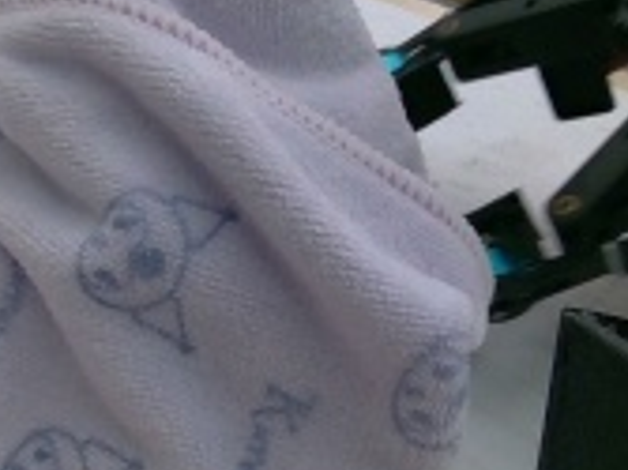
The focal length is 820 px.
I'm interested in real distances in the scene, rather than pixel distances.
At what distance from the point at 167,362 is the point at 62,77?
0.06 m

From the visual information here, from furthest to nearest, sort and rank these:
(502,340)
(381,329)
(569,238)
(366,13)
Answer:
(366,13), (502,340), (569,238), (381,329)

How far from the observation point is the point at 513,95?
42.1 cm

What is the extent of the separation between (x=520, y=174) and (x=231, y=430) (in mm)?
227

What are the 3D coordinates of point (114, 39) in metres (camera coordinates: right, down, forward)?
(-0.034, -0.033, 0.139)

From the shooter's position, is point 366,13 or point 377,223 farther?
point 366,13

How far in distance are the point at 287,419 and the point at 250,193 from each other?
0.04 meters

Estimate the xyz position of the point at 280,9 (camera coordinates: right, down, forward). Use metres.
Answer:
(-0.007, -0.044, 0.167)

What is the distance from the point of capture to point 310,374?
5.69 inches

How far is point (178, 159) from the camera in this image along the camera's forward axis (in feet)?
0.47

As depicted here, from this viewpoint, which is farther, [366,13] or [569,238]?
[366,13]

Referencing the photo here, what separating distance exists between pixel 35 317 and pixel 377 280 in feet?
0.21

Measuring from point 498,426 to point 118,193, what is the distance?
0.12m

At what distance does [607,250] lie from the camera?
8.08 inches

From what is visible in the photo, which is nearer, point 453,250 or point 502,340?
point 453,250

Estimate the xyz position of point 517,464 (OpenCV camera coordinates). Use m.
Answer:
(0.047, 0.054, 0.199)

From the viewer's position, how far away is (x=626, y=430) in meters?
0.09

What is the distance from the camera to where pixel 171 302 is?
5.59 inches

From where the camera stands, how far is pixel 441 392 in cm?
13.8

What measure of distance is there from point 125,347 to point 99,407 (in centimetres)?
1.6

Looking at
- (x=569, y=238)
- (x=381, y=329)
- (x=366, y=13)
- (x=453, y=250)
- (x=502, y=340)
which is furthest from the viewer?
(x=366, y=13)

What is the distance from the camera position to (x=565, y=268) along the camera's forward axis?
0.21 m

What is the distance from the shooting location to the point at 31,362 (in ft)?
0.49
